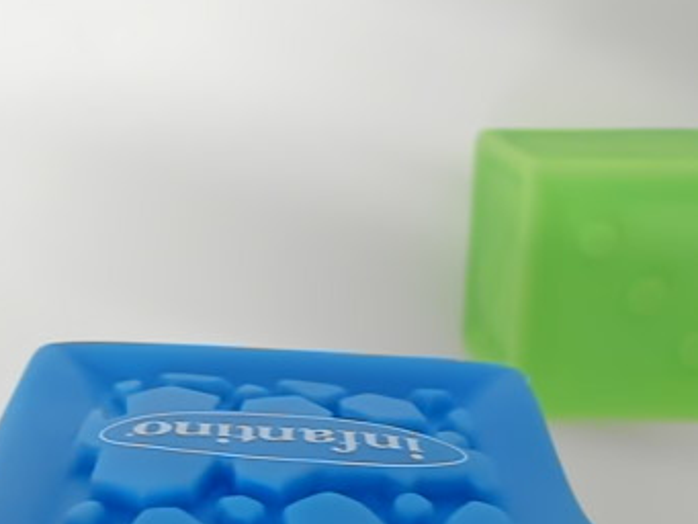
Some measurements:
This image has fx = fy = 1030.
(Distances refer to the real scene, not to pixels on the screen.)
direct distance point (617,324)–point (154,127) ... 4.6 inches
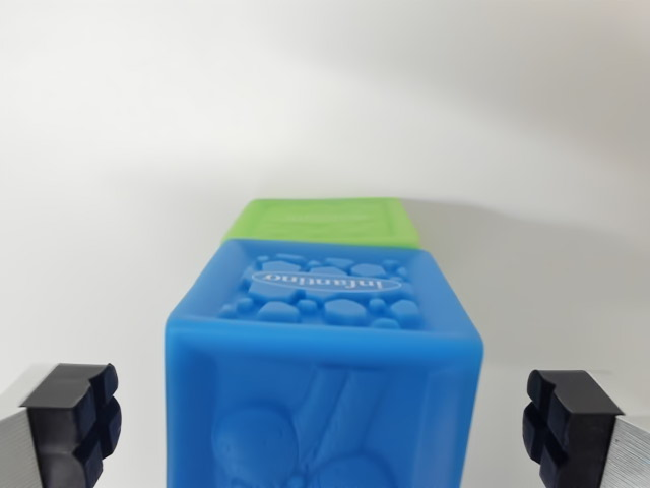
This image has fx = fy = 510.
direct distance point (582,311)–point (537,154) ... 2.5 inches
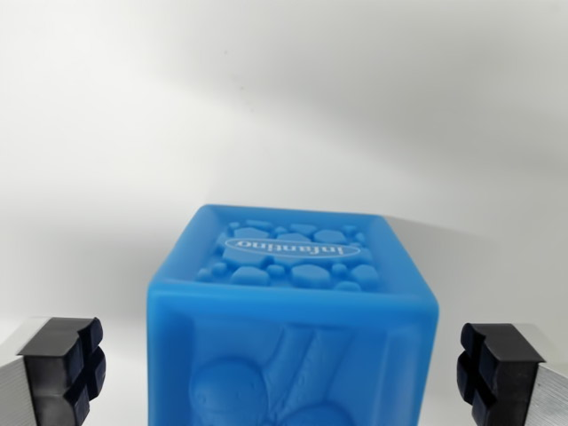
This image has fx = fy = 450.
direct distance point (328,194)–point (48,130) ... 3.1 inches
